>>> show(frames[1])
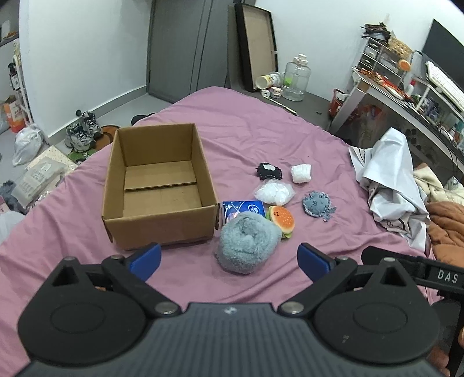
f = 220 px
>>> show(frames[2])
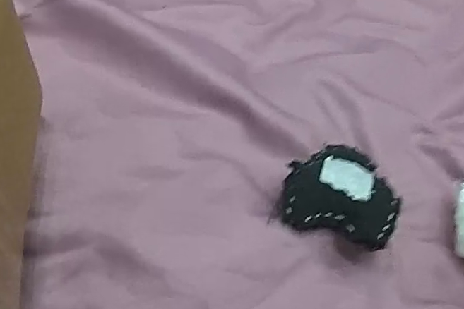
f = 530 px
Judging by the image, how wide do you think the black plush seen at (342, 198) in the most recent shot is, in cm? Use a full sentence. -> The span of the black plush seen at (342, 198) in the most recent shot from edge to edge is 5.4 cm.
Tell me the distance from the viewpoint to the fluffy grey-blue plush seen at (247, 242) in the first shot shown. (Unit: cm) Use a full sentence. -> The fluffy grey-blue plush seen at (247, 242) in the first shot shown is at a depth of 27.5 cm.
